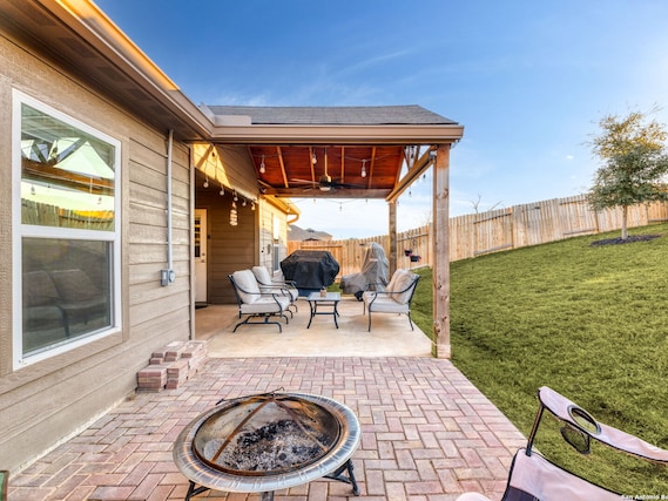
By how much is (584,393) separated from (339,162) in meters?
5.66

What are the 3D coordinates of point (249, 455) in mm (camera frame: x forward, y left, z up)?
(1456, 384, -940)

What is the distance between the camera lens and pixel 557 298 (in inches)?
210

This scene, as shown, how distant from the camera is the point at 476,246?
11.2m

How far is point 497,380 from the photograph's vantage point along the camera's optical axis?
325 centimetres

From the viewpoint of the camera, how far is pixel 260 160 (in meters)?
7.17

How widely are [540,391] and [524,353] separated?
276 centimetres

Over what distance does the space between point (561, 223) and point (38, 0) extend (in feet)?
42.4

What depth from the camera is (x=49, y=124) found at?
209cm

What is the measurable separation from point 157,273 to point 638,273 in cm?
760

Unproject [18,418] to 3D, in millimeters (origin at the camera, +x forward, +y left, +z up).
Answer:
(1872, 1801, -959)

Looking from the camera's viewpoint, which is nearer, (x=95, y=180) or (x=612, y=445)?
(x=612, y=445)

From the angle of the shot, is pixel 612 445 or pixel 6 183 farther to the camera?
pixel 6 183

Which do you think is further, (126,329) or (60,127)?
(126,329)

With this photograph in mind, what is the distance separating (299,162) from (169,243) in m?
4.16

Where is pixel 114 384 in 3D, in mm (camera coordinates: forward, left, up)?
(2670, 1806, -1103)

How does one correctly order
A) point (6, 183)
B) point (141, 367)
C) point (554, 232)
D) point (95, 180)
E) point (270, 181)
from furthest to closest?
1. point (554, 232)
2. point (270, 181)
3. point (141, 367)
4. point (95, 180)
5. point (6, 183)

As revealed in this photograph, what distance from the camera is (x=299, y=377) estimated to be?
3229 millimetres

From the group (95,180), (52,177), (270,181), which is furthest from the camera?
(270,181)

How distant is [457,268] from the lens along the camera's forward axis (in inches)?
390

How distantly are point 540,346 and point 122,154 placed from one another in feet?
16.4

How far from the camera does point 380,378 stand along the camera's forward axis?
3179mm

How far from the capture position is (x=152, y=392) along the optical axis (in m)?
2.93
